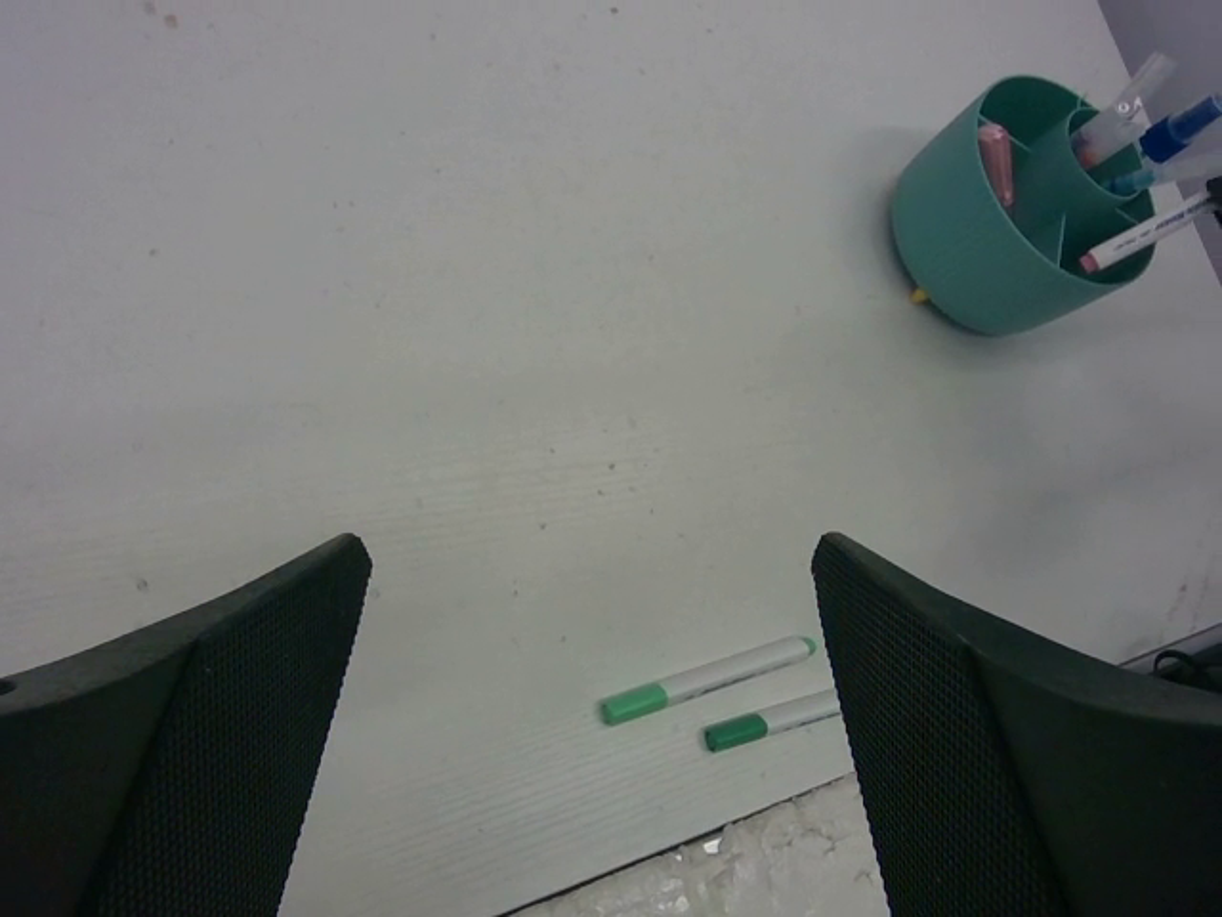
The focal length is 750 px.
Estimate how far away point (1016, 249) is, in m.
0.425
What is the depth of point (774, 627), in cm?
40.3
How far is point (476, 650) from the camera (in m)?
0.345
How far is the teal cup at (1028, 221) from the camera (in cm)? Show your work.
Real size ≈ 13.9 cm
Opposite edges: (943, 129), (1099, 297)
Size in pixels = √((1099 − 943)² + (297 − 129)²) = 229 px
Depth = focal length × real size / size in pixels = 750 × 13.9 / 229 = 45.5 cm
